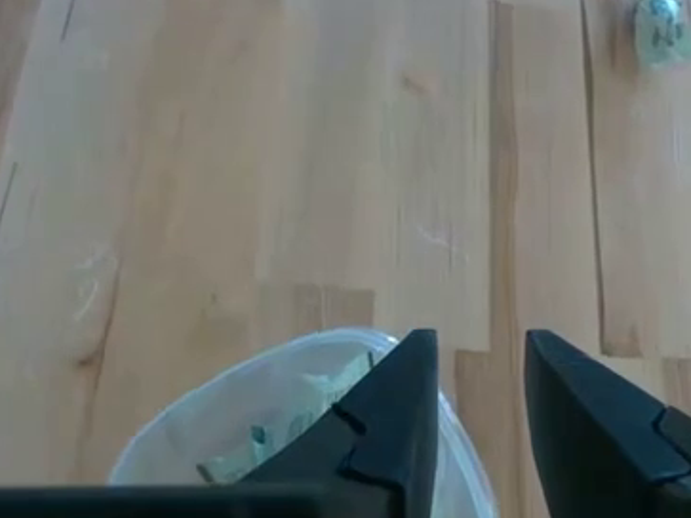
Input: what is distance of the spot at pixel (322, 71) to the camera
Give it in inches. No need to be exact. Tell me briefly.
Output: Close to 10 inches.
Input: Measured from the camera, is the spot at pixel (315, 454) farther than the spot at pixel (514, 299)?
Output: no
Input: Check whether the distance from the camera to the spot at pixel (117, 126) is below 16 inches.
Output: yes
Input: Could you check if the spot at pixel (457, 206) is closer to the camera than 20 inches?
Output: yes
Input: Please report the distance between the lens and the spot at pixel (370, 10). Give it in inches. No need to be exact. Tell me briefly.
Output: Around 10 inches.
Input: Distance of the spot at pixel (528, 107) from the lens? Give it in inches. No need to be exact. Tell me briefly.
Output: Close to 10 inches.
